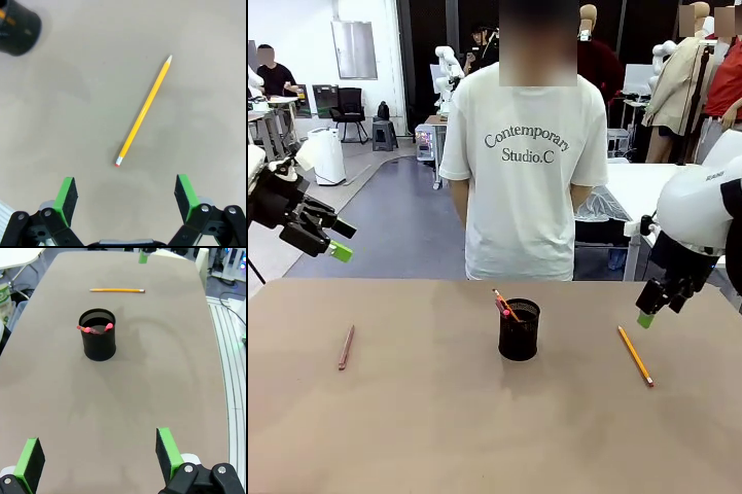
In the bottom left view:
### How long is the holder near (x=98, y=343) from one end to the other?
12.6 cm

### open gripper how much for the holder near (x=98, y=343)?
7.3 cm

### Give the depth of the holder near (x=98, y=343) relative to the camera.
45.8 cm

